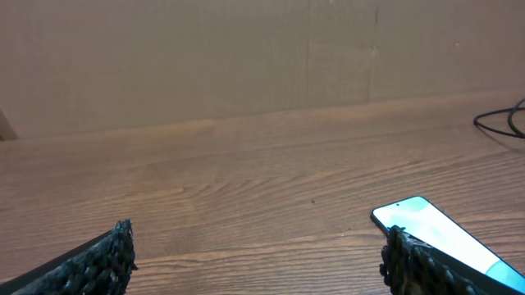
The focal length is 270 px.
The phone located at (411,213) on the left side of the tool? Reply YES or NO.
NO
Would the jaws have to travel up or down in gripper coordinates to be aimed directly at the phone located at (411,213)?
down
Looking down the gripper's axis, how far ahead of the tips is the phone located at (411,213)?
~6.8 in
